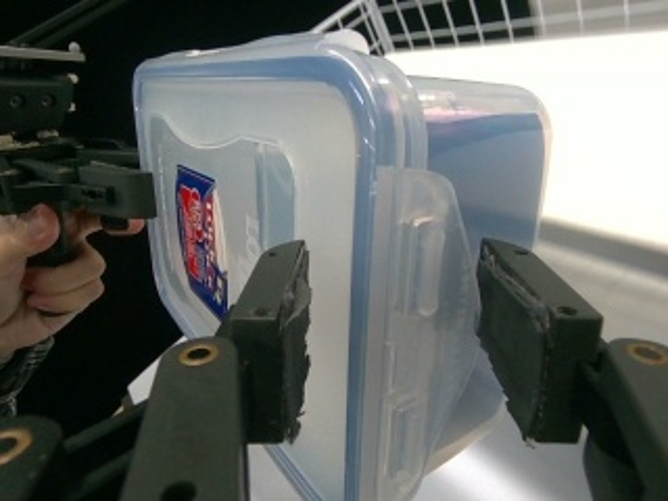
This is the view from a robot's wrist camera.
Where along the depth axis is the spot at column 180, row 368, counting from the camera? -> 6.4 centimeters
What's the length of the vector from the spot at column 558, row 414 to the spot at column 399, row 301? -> 3.5 centimeters
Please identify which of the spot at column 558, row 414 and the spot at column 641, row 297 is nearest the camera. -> the spot at column 558, row 414
